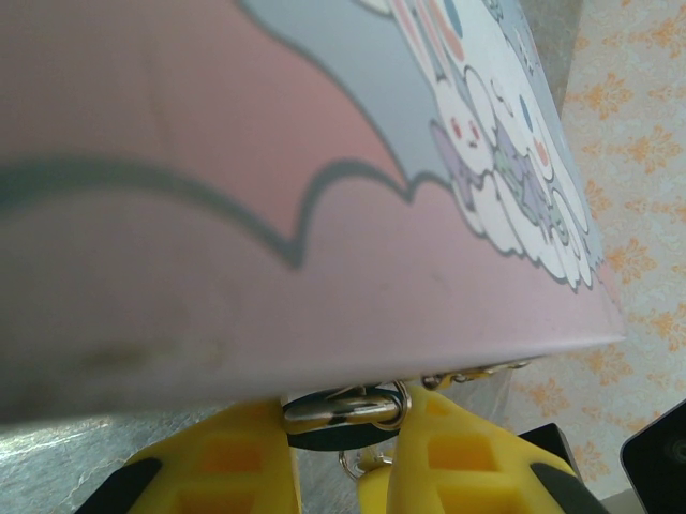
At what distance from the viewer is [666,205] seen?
1.708 feet

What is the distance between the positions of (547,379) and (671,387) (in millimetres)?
142

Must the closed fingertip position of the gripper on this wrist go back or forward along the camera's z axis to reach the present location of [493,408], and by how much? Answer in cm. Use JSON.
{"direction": "forward", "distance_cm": 41.7}

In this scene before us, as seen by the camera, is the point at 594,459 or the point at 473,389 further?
the point at 594,459

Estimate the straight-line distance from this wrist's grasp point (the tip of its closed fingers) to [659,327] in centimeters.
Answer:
59.4

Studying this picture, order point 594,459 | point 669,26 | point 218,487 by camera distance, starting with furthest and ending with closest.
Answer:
point 594,459 → point 669,26 → point 218,487

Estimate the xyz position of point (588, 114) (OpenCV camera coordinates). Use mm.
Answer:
(343, -197, 570)

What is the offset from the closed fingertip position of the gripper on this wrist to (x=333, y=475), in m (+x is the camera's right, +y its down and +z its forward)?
(-0.004, 0.098, 0.161)

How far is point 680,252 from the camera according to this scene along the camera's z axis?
51.3cm

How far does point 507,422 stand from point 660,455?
551 mm

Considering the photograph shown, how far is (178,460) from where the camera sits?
63 mm

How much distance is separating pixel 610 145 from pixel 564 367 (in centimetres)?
31.1

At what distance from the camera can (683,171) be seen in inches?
20.07

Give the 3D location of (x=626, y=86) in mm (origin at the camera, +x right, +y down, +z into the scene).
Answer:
(376, -224, 544)

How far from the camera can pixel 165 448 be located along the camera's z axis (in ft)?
0.22

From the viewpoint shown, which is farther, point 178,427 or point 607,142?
point 607,142

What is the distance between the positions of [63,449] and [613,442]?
0.65m

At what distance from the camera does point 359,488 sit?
123 millimetres

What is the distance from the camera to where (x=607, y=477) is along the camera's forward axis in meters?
0.56

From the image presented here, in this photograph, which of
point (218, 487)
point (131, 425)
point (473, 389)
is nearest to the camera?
point (218, 487)

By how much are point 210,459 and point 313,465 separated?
0.621ft

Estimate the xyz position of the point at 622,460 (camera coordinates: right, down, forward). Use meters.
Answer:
(0.101, 0.072, 0.149)

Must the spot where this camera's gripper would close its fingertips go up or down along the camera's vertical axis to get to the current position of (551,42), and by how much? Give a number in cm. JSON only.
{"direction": "up", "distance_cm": 25.9}

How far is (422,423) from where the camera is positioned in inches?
2.97

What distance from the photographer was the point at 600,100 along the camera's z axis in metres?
0.56

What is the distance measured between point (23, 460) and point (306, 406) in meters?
0.10
